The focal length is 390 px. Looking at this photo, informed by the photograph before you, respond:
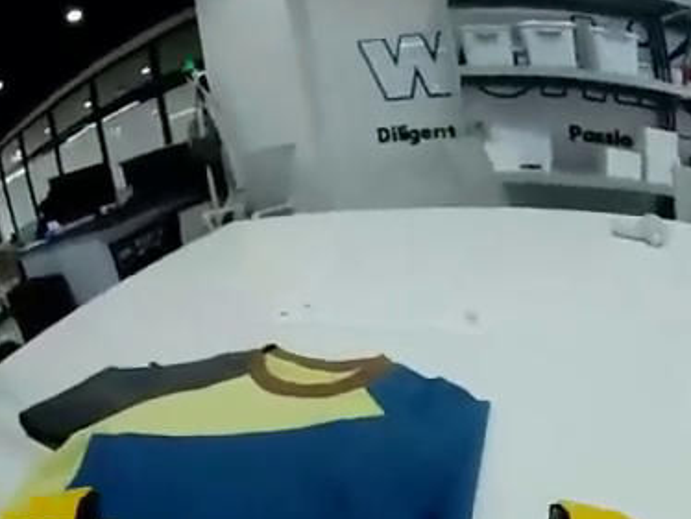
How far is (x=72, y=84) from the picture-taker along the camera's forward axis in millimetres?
3286

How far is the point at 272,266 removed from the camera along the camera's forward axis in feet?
2.252

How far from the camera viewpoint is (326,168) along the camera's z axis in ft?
8.910

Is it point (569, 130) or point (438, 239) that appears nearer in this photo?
point (438, 239)

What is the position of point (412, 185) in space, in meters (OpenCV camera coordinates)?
(0.457, -0.508, 2.598)

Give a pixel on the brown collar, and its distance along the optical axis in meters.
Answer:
(320, 370), 0.351 meters

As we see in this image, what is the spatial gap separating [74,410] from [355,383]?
0.947ft

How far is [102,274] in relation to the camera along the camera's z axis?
6.339 feet

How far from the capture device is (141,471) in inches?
9.20

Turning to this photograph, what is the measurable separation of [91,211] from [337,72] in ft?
6.661

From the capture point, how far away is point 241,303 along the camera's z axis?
53.8cm

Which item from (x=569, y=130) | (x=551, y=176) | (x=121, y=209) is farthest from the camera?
(x=121, y=209)

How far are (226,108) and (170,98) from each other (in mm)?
1333

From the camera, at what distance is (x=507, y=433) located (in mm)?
247

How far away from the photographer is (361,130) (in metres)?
2.578

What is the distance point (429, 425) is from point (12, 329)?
3986 millimetres

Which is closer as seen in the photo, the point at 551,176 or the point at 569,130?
the point at 551,176

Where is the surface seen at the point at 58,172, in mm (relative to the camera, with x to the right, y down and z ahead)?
(-3576, -1282, 3908)
